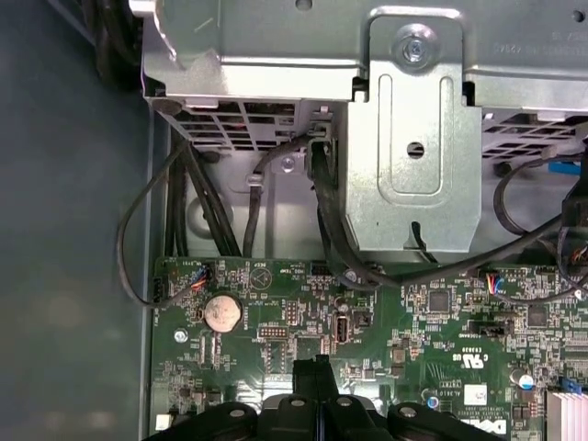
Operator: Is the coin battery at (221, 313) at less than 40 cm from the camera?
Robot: Yes.
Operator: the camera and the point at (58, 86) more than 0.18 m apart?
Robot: No.
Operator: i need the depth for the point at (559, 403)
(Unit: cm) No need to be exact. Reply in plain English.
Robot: Seen from the camera, the point at (559, 403) lies at a depth of 20 cm.
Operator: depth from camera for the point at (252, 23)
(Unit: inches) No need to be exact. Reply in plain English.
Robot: The distance from the camera to the point at (252, 23) is 5 in.
